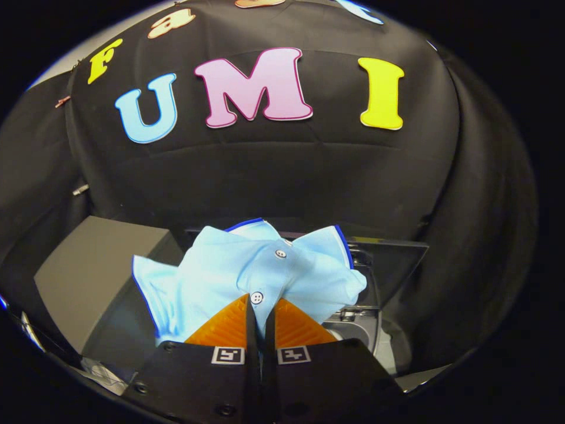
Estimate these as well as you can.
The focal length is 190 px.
The z-distance from the camera to the surface at (302, 113) is 54cm.
From where the picture was taken, the surface at (207, 119) is about 57cm away.
The surface at (307, 112) appears at a camera distance of 54cm.
The surface at (394, 121) lies at roughly 51cm from the camera.
In the real scene, the surface at (342, 212) and the surface at (164, 224) are separated by 92cm, point to point.
From the look of it, the surface at (139, 99) is 48cm from the camera.
